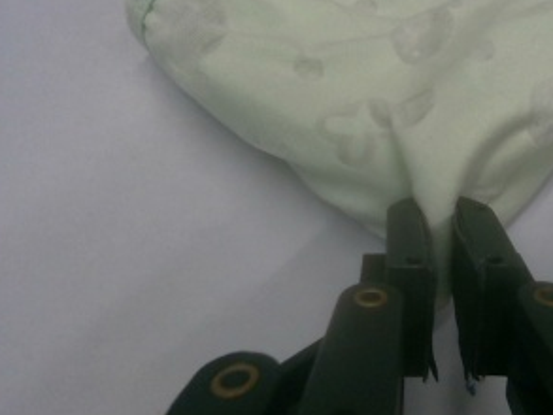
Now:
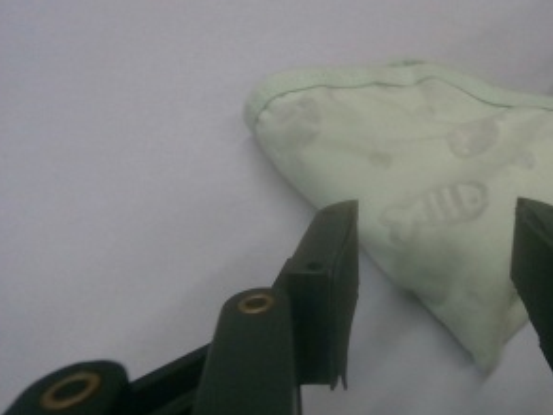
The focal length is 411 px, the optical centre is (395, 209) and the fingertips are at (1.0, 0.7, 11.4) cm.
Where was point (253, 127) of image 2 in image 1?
[143, 38]
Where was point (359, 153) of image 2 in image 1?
[280, 60]
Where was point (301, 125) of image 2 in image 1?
[199, 26]
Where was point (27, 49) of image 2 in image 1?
out of view
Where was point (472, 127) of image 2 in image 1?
[422, 20]
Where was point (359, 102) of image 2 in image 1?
out of view
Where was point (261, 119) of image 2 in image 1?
[148, 25]
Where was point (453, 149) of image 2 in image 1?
[401, 52]
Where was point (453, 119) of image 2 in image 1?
[400, 13]
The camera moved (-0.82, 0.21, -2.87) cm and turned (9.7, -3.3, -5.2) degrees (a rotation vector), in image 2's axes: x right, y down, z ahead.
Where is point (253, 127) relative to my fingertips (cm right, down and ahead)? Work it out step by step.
Match in image 1: (143, 38)
Lens distortion: small
Without the rotation = (143, 38) rotated by (-9.7, 3.3, 5.2) degrees = (199, 100)
Parallax in x = 199 - 253 = -54 px
Pixels from centre = 199 - 395 = -196 px
Depth = (focal length * move right - pixels from centre * move ahead) / parallax = (411 * (-0.82) - (-196) * (-2.87)) / (-54) = (-337.02 - 562.52) / (-54) = -899.54 / (-54) = 16.7 cm
Right of the camera = (x - centre x) * depth / focal length = (253 - 395) * 16.7 / 411 = -5.8 cm
Down from the camera = (y - centre y) * depth / focal length = (127 - 209) * 16.7 / 411 = -3.3 cm
From the fingertips = (right, down, depth) - fingertips = (-5.8, -3.3, 16.7) - (1.0, 0.7, 11.4) = (-6.8, -4.0, 5.3) cm
Would the fingertips close on that exact spot? no
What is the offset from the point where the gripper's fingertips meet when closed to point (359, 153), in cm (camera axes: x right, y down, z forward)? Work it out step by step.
Match in image 1: (280, 60)
Lens distortion: small
Without the rotation = (280, 60) rotated by (-9.7, 3.3, 5.2) degrees = (320, 128)
Parallax in x = 320 - 359 = -39 px
Pixels from centre = 320 - 395 = -75 px
Depth = (focal length * move right - pixels from centre * move ahead) / parallax = (411 * (-0.82) - (-75) * (-2.87)) / (-39) = (-337.02 - 215.25) / (-39) = -552.27 / (-39) = 14.2 cm
Right of the camera = (x - centre x) * depth / focal length = (359 - 395) * 14.2 / 411 = -1.2 cm
Down from the camera = (y - centre y) * depth / focal length = (153 - 209) * 14.2 / 411 = -1.9 cm
From the fingertips = (right, down, depth) - fingertips = (-1.2, -1.9, 14.2) - (1.0, 0.7, 11.4) = (-2.2, -2.6, 2.8) cm
Would the fingertips close on that exact spot? no
